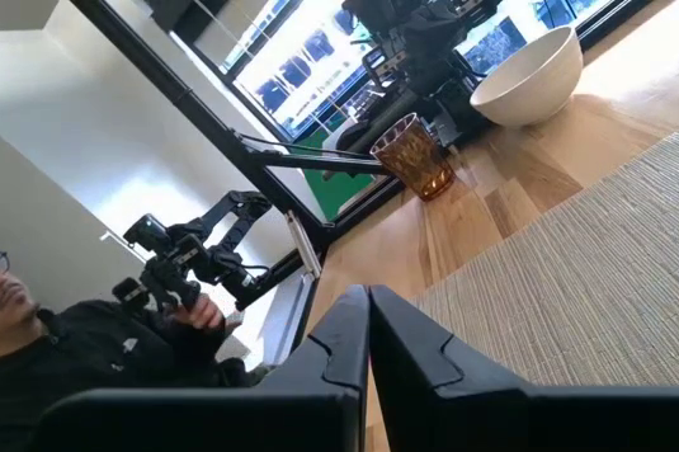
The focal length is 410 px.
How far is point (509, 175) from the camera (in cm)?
51.2
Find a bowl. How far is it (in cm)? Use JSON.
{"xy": [523, 93], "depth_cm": 50.6}
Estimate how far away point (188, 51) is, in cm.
334.8
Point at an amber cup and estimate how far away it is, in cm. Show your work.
Position in the image: (405, 150)
Edge pixels: (399, 177), (435, 141)
Apparent span = sqrt((435 - 399)^2 + (177 - 141)^2) = 51 px
Real span ≈ 7.5 cm
Depth = focal length * real span / apparent span = 410 * 7.5 / 51 = 60.3 cm
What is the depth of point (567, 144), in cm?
46.9
